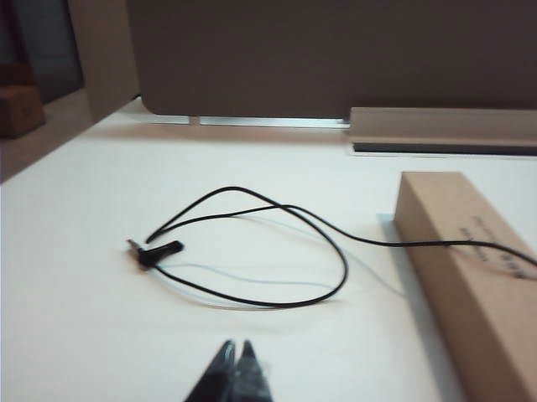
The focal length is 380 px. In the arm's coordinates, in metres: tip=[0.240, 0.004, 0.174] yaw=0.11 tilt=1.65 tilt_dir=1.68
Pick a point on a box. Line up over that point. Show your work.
Box: pixel (478, 268)
Going straight down, the gripper lands: below the image
Error right in the image ≈ 0.155 m
Error up in the image ≈ 0.163 m
Image right, in the arm's axes = (cos(yaw), sin(yaw)) = (cos(0.11), sin(0.11)) = (0.994, 0.110)
Image up, in the arm's axes = (-sin(yaw), cos(yaw)) = (-0.110, 0.994)
Move = error right × image right + error up × image up = 0.155 × (0.994, 0.110) + 0.163 × (-0.110, 0.994) = (0.136, 0.179) m
Target = tip + move = (0.240, 0.004) + (0.136, 0.179) = (0.376, 0.183) m
Distance to move = √(0.136² + 0.179²) = 0.225 m
Lined up before the move (within 0.02 m)? 0.225 ≥ 0.02, so no
